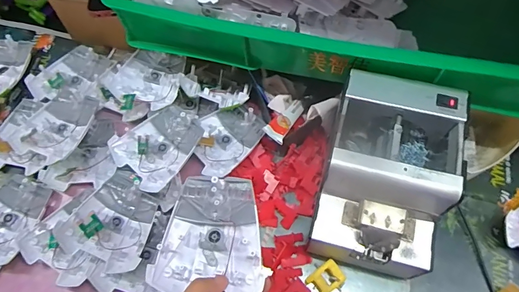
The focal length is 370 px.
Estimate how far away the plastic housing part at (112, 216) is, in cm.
46.2
